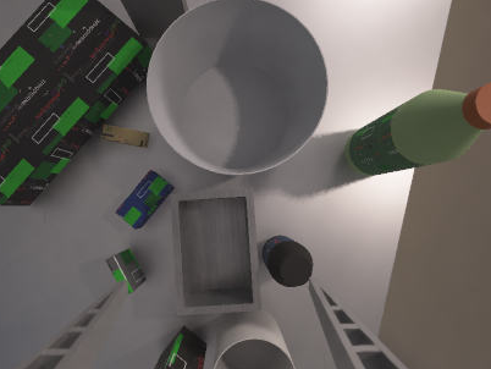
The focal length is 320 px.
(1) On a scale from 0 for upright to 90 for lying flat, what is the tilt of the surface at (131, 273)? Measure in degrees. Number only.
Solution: 1
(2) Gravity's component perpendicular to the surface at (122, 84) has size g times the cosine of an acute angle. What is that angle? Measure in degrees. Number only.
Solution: 90
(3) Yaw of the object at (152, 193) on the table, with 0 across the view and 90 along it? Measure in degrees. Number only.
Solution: 51
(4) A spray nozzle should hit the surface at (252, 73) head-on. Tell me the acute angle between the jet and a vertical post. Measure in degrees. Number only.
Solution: 1
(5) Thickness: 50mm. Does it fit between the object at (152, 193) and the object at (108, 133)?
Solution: no
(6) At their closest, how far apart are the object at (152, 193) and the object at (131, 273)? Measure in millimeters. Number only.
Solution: 30
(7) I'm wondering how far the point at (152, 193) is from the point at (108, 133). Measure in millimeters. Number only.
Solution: 101
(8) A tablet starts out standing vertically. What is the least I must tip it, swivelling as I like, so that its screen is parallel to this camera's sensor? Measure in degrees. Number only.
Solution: 86
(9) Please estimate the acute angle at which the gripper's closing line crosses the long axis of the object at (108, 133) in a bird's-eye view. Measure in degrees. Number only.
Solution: 12
